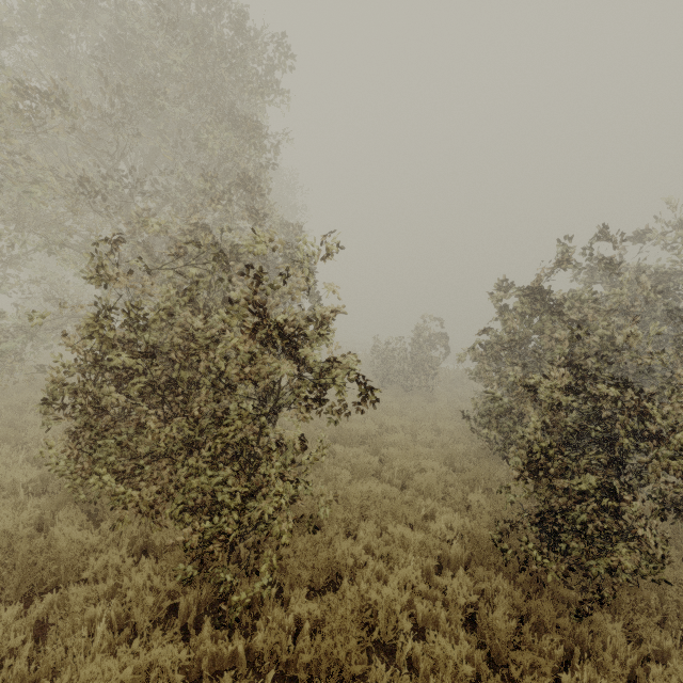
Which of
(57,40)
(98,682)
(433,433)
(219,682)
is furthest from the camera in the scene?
(433,433)

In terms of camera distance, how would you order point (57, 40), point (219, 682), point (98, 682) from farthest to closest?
1. point (57, 40)
2. point (219, 682)
3. point (98, 682)

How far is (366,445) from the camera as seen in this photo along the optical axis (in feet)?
31.3

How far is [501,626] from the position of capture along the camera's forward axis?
12.9ft

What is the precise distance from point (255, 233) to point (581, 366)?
4811mm

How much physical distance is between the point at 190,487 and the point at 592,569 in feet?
16.8

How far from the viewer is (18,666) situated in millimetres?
2963

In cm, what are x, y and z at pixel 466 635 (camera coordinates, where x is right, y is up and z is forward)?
(158, -371, 431)

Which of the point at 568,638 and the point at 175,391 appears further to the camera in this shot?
the point at 568,638

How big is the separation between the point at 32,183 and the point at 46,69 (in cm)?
415

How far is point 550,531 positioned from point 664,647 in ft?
5.58

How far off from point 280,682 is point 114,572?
233cm

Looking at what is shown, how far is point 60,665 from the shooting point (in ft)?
10.9

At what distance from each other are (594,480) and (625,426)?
75 centimetres

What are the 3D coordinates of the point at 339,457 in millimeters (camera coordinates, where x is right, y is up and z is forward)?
(-40, -2901, 8555)

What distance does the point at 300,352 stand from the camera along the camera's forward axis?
11.8ft

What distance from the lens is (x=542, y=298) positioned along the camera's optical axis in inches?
256

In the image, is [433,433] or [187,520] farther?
[433,433]

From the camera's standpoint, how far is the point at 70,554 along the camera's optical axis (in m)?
4.32

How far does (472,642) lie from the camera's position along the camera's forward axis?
4062 mm

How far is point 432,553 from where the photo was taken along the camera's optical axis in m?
5.18

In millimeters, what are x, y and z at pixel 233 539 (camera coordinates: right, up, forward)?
(-1204, -2200, 3795)

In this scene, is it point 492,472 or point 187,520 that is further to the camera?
point 492,472
